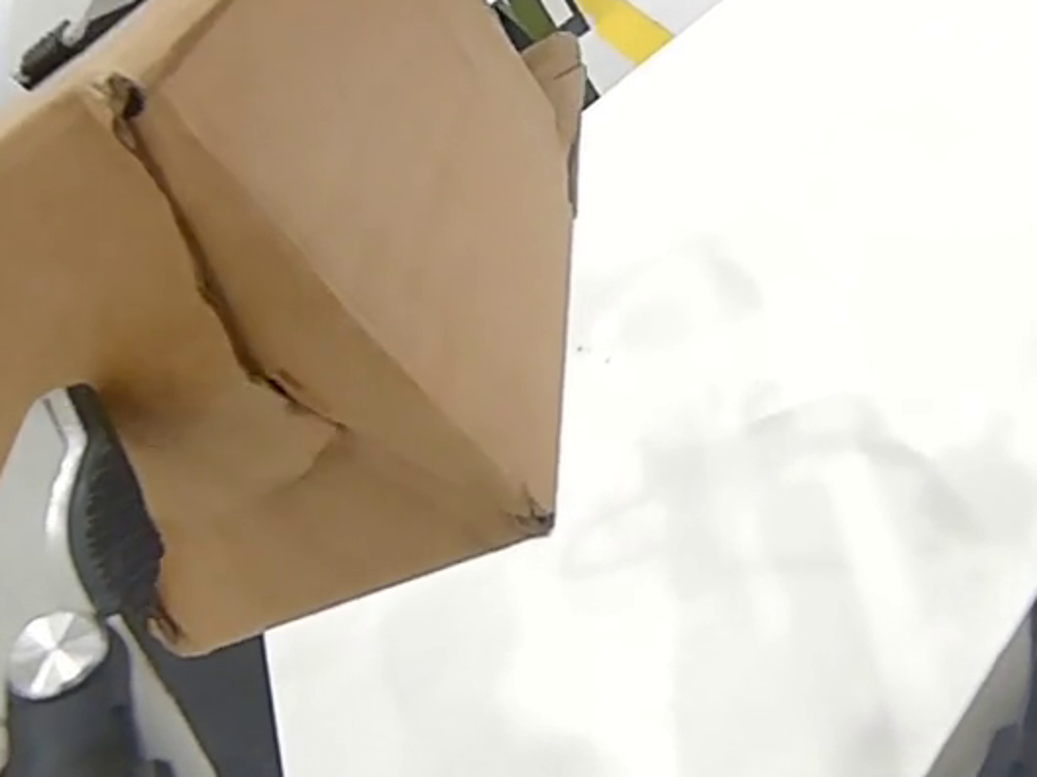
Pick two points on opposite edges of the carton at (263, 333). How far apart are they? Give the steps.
Real size ≈ 8.5 cm
Endpoints: (50, 81), (457, 562)
Apparent size = √((457 − 50)² + (562 − 81)²) = 630 px
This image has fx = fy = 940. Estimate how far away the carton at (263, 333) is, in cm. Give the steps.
Distance from the camera = focal length × real size ÷ apparent size = 940 × 8.5 ÷ 630 = 12.7 cm
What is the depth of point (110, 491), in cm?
10.2
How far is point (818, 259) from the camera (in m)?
0.48
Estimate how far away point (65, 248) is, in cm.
11.0
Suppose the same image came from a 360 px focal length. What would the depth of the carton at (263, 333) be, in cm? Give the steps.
Distance from the camera = focal length × real size ÷ apparent size = 360 × 8.5 ÷ 630 = 4.9 cm
